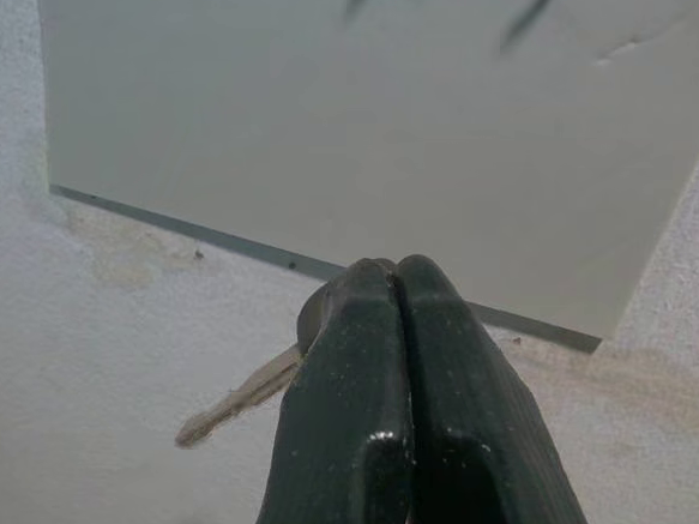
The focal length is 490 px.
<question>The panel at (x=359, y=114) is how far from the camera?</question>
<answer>20 centimetres.</answer>
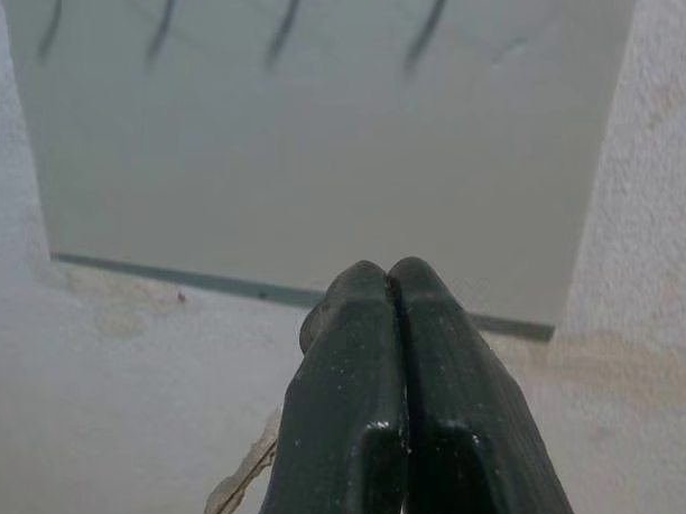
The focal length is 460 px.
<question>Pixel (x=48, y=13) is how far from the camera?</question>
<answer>22 centimetres.</answer>
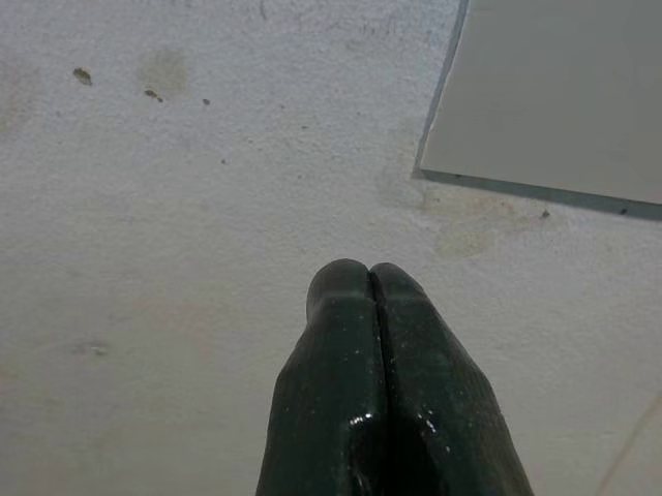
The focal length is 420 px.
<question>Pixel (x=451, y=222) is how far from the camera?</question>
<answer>26 centimetres.</answer>
